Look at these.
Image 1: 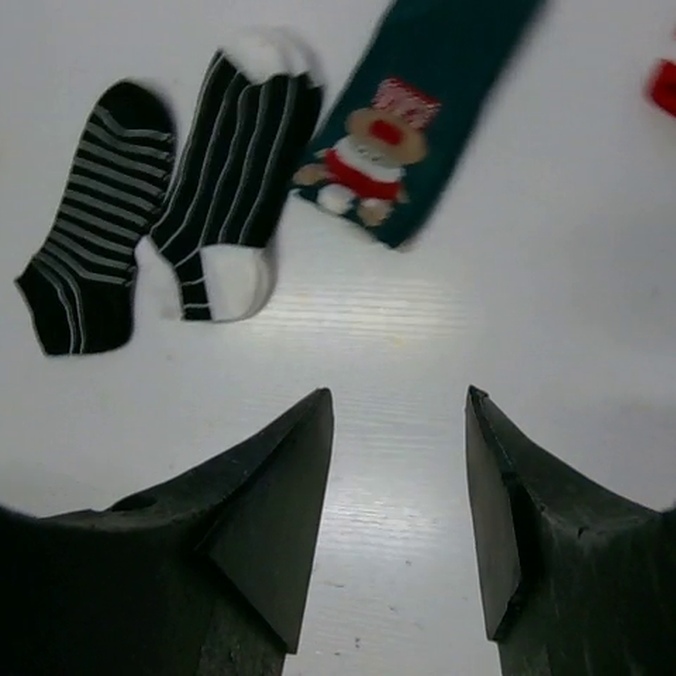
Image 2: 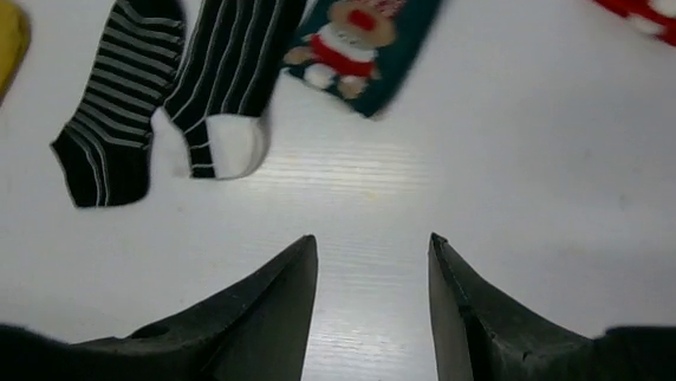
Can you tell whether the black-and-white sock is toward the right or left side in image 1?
Left.
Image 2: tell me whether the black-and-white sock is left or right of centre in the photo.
Left.
